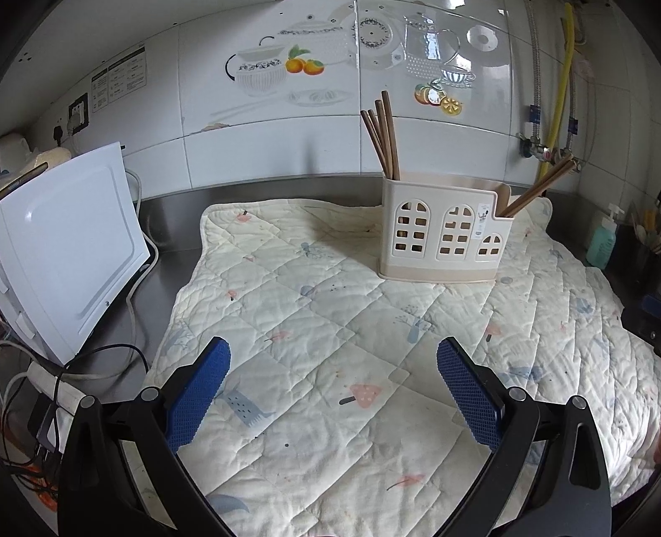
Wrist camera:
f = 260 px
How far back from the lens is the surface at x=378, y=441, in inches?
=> 6.9 in
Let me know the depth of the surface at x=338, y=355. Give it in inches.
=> 10.0 in
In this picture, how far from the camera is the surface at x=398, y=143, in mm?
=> 423 mm
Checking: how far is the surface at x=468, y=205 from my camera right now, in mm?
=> 284 mm
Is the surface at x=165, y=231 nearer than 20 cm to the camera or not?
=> No
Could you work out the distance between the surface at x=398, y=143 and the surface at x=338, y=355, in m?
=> 0.380 m
